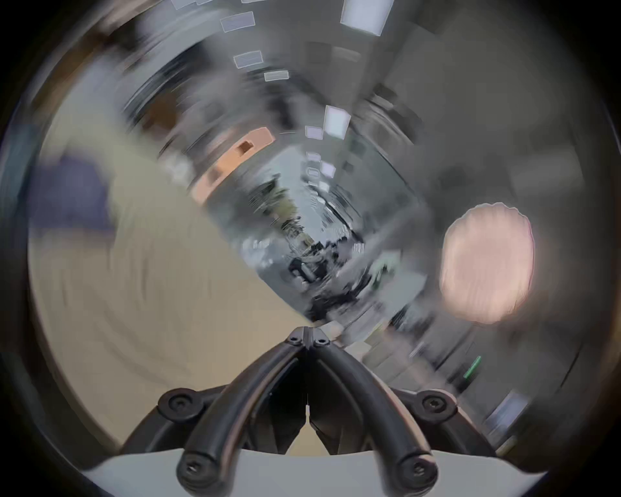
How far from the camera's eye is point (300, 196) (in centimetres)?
738.8

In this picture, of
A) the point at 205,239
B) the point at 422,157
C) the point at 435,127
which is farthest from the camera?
the point at 422,157

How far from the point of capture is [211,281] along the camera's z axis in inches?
26.62

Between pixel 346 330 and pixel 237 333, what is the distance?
11.062 ft

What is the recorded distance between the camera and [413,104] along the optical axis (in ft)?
10.940

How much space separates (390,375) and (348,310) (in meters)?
3.694

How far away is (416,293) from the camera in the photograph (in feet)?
8.416

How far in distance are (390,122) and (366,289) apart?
2931 mm

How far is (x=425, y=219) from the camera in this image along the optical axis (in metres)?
6.079

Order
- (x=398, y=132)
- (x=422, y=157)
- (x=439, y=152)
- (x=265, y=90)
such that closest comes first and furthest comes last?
(x=398, y=132), (x=439, y=152), (x=422, y=157), (x=265, y=90)

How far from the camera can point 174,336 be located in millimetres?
349

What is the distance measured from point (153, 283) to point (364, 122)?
4119mm

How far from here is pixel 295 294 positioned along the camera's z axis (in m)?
3.302

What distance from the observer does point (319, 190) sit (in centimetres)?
735.2

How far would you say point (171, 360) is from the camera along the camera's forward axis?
29.1cm

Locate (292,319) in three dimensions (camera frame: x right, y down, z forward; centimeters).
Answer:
(-11.2, 43.4, 106.8)

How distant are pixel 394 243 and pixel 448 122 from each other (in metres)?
4.414

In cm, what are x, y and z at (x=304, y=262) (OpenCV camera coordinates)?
(-13.6, 33.7, 439.9)

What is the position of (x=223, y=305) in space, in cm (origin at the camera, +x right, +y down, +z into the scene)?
(-33.4, 21.9, 63.8)

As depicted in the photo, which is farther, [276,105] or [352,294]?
[276,105]

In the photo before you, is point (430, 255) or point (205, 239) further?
point (430, 255)

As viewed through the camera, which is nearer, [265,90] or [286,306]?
[286,306]

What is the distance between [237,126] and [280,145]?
2.024 metres
